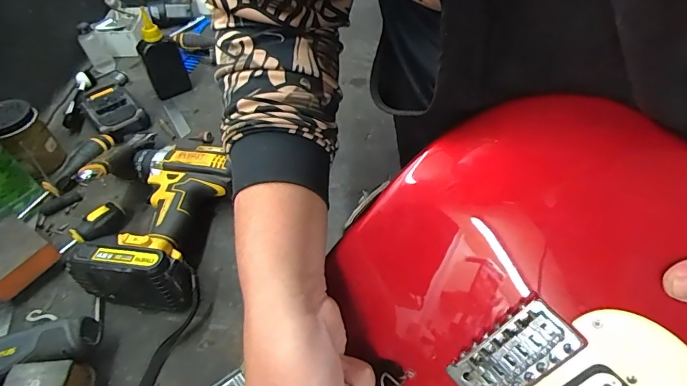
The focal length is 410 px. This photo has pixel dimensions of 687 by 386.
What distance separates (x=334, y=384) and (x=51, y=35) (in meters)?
0.782

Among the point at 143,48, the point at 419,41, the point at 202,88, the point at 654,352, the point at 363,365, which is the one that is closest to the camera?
the point at 654,352

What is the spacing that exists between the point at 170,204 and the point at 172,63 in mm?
308

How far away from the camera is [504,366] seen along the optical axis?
26.6 cm

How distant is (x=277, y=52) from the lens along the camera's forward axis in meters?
0.310

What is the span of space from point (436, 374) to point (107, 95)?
62.7cm

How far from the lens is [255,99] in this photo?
30.2 centimetres

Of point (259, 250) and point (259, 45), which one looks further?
point (259, 45)

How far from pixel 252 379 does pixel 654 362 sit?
0.771ft

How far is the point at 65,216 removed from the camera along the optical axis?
0.548 m

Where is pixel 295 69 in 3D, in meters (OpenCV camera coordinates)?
(-0.037, -0.093, 0.311)

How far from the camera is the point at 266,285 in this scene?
0.831 ft

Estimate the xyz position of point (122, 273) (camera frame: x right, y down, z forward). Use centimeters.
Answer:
(-21.2, 7.7, 39.5)

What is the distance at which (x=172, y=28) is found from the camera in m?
0.840

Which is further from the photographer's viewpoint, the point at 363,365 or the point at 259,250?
the point at 363,365

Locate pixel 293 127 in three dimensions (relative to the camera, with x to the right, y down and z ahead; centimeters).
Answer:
(-3.6, -4.8, 29.8)

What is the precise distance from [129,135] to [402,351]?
519 mm

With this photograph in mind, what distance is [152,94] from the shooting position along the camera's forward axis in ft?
2.375

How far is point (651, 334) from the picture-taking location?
236 millimetres

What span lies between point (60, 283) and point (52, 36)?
18.78 inches

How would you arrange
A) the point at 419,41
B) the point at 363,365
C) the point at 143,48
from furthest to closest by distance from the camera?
the point at 143,48 → the point at 419,41 → the point at 363,365

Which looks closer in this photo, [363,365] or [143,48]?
[363,365]

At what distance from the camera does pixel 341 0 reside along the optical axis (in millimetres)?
330
